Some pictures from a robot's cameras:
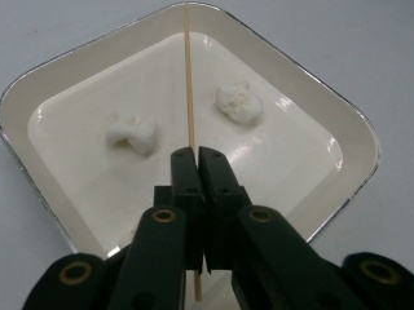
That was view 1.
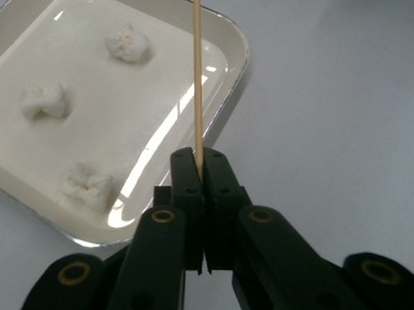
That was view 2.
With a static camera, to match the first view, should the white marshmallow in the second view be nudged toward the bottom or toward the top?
Toward the bottom
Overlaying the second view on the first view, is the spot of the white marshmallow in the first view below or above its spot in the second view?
Below
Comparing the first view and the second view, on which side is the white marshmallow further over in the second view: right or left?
Left
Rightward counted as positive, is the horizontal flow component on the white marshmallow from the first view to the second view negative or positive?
Negative
